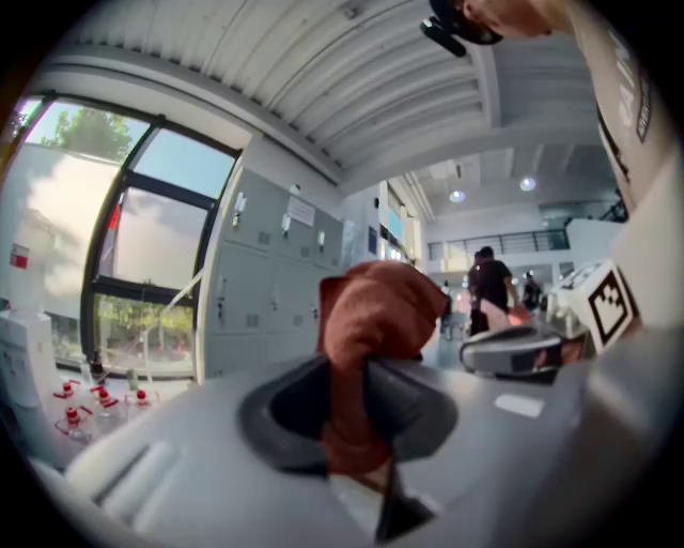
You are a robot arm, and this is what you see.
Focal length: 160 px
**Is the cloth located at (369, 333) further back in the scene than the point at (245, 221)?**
no

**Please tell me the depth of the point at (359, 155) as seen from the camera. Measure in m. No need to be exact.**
1.77 m

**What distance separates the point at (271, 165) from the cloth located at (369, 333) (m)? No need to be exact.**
1.78 m

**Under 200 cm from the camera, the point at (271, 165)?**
yes

